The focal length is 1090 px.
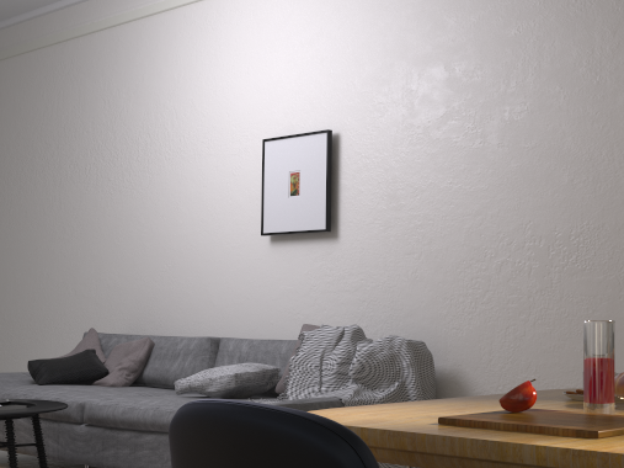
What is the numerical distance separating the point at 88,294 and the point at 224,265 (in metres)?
1.57

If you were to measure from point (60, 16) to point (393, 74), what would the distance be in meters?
3.61

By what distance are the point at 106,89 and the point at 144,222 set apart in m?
1.10

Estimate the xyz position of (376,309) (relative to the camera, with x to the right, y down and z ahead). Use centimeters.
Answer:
(35, 41, 591)

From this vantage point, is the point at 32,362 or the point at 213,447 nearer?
the point at 213,447

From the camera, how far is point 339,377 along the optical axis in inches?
209

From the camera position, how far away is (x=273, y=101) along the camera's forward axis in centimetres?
666

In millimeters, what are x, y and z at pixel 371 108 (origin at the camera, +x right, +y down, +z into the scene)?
(327, -688, 6030)

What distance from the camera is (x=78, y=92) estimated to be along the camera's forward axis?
328 inches

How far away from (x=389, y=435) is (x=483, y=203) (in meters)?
4.08

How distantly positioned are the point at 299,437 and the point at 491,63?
458 centimetres

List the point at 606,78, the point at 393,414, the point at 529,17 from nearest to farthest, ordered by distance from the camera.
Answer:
the point at 393,414 < the point at 606,78 < the point at 529,17

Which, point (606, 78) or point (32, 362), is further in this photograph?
point (32, 362)

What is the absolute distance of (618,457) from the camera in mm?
1152

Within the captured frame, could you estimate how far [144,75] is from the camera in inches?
303

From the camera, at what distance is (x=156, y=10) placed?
24.9 feet

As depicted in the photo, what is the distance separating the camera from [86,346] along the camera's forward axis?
7121 mm

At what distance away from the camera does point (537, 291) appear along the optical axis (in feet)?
16.8

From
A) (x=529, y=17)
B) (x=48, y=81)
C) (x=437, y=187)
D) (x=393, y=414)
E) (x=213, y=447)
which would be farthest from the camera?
(x=48, y=81)

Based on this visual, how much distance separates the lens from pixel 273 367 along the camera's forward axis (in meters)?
5.82

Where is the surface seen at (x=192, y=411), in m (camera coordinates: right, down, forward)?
(-0.13, 0.19, 1.19)

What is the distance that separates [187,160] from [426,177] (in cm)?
211

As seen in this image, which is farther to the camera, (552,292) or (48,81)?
(48,81)
